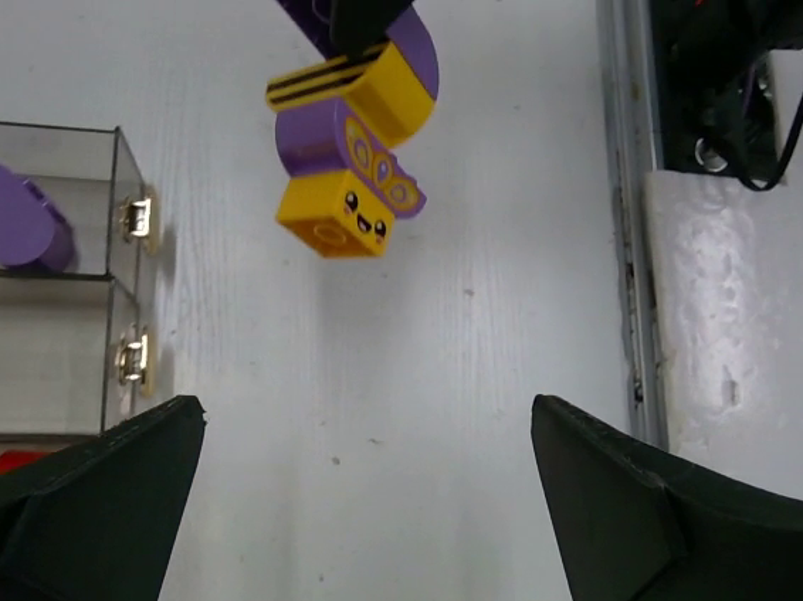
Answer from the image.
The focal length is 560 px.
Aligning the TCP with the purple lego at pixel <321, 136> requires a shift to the left.
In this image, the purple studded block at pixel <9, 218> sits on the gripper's left.
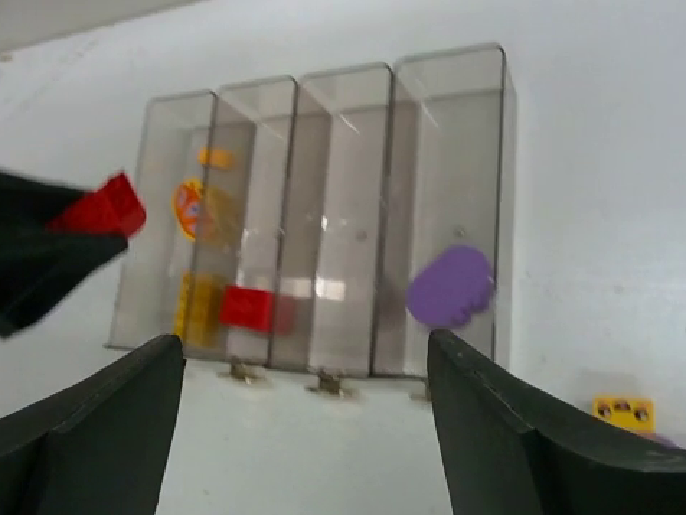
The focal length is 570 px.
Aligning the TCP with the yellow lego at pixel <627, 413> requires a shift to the right.
